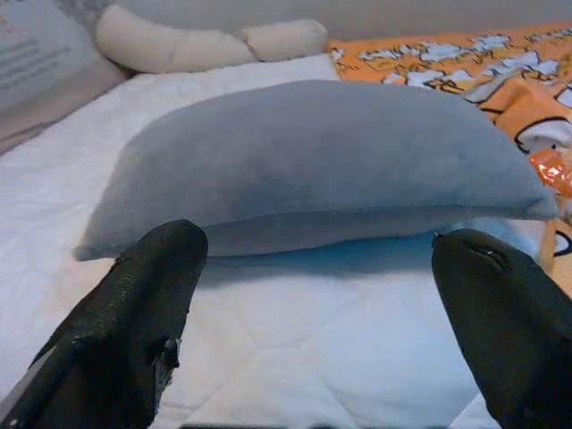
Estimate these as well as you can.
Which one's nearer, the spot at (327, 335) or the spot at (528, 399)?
The spot at (528, 399)
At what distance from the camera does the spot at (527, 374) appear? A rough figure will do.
65 mm
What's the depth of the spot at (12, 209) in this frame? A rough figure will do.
575 mm
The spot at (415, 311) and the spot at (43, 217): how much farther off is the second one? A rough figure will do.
205 mm
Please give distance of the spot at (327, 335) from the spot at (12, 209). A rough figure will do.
546 mm
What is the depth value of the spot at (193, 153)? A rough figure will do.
338 mm
